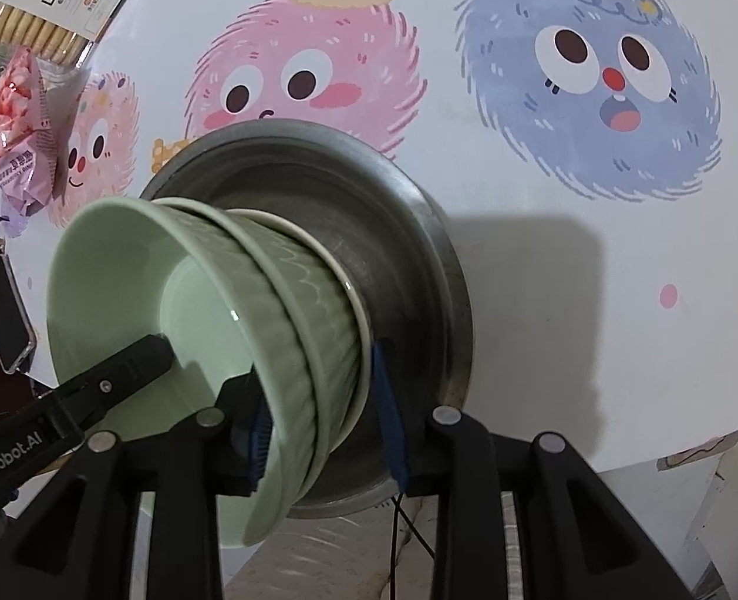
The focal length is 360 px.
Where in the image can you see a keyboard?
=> I don't see any keyboard in this image.
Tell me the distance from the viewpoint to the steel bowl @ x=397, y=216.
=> 12.9 cm.
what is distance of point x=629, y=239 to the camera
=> 15.0 cm.
